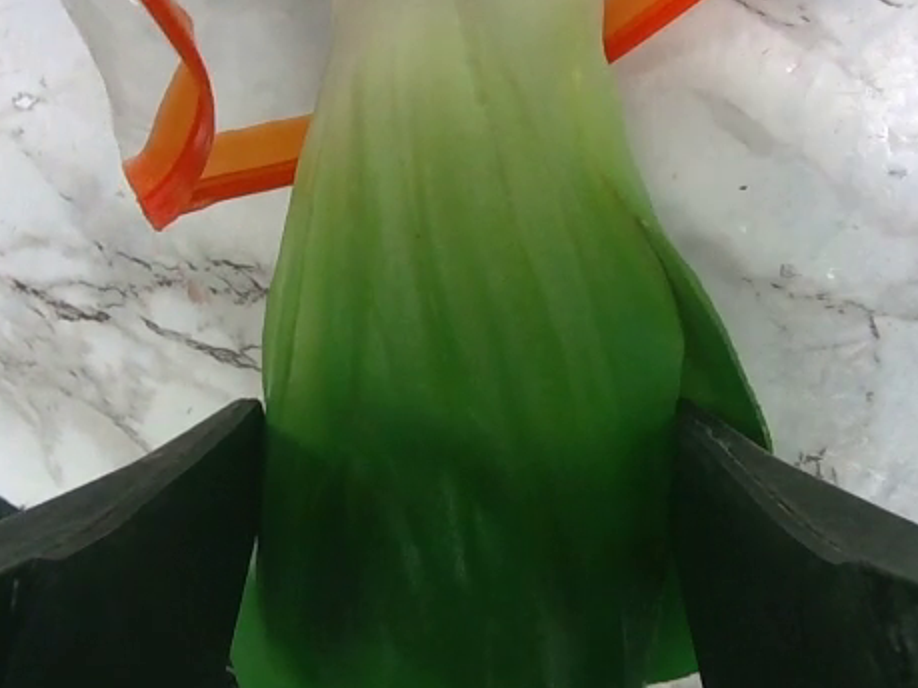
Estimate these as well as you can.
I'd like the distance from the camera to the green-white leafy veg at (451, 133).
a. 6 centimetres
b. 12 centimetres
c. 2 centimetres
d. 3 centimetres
b

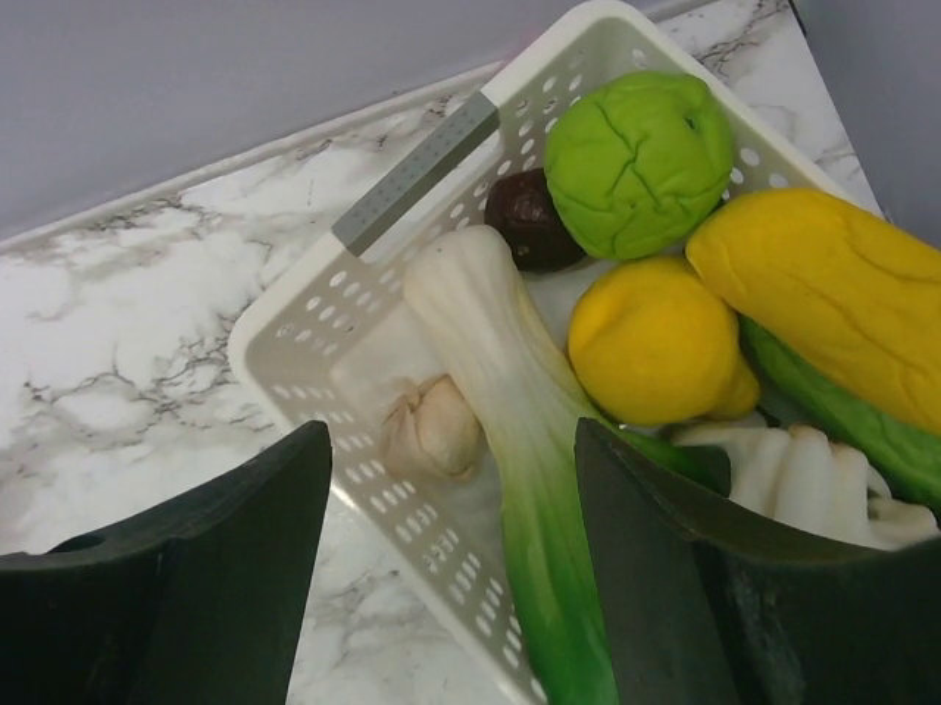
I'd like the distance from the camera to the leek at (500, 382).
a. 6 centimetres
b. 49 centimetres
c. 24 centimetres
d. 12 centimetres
c

